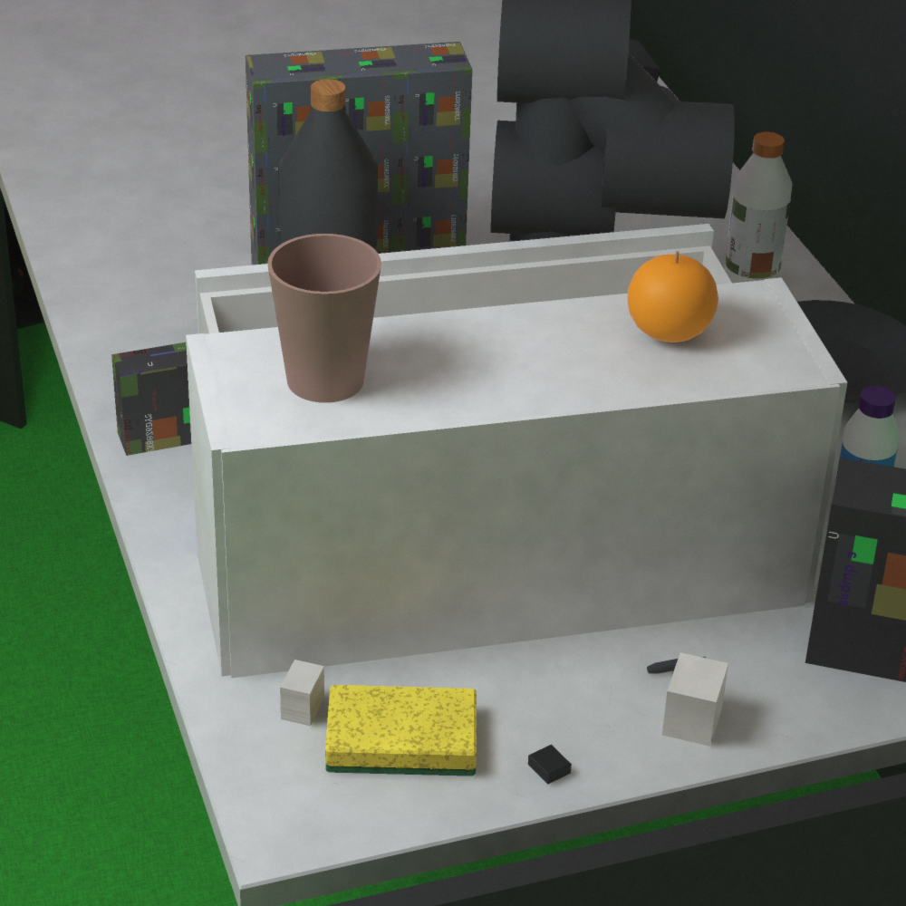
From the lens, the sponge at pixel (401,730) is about 169 centimeters away.
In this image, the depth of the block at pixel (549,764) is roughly 169 centimeters.
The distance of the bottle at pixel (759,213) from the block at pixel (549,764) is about 74 centimeters.
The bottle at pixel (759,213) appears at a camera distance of 220 centimeters.
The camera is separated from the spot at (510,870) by 143 centimeters.
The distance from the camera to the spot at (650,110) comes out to 195 centimeters.
